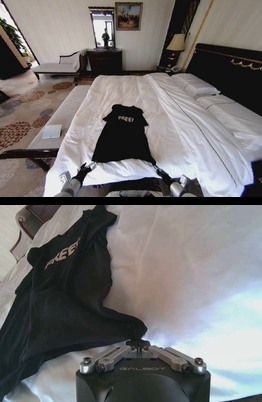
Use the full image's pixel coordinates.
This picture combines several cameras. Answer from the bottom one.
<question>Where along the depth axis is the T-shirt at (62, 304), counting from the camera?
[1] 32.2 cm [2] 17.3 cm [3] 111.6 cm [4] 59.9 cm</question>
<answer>1</answer>
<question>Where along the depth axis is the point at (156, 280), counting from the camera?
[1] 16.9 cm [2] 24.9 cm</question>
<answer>2</answer>
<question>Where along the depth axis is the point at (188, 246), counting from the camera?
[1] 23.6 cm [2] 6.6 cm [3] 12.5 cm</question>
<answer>1</answer>
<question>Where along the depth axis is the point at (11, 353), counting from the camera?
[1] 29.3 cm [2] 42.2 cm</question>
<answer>2</answer>
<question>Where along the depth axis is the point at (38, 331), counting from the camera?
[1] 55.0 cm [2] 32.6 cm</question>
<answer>2</answer>
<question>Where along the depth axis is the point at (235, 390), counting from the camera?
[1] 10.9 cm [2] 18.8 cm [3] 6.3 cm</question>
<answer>2</answer>
